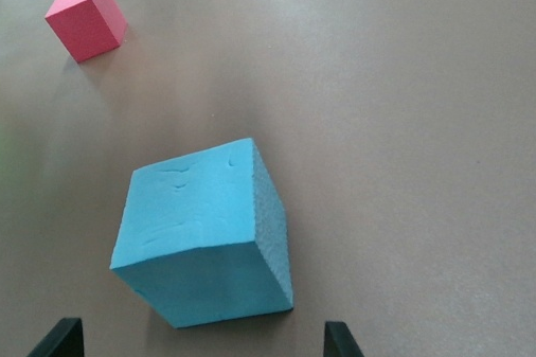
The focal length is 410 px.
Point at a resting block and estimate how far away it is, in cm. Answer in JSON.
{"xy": [202, 248], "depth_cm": 15.8}
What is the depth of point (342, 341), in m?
0.130
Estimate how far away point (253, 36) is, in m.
0.376
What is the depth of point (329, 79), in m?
0.295
